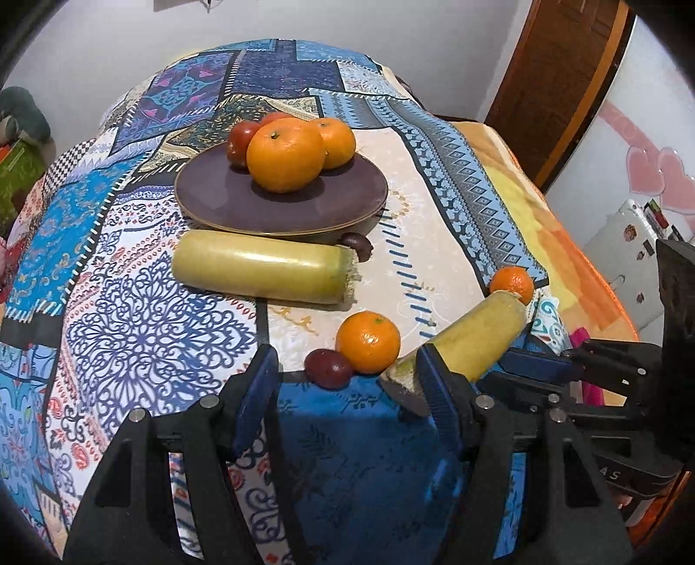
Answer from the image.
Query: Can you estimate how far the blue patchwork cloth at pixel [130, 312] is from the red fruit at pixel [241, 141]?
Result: The red fruit at pixel [241, 141] and the blue patchwork cloth at pixel [130, 312] sit about 6.9 inches from each other.
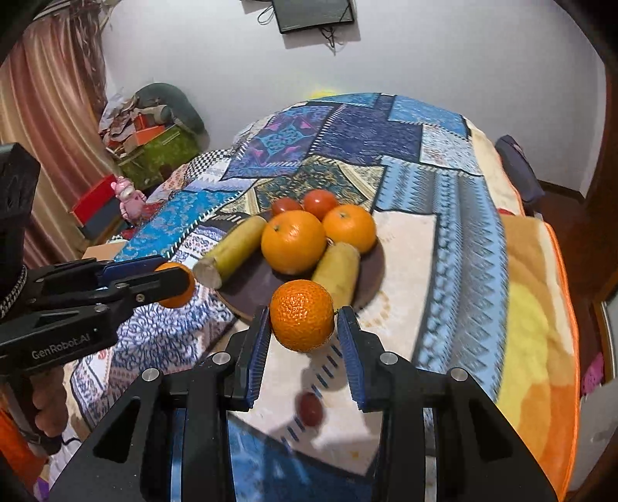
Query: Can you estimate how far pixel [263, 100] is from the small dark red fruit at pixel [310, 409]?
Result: The small dark red fruit at pixel [310, 409] and pixel [263, 100] sit about 60.2 inches from each other.
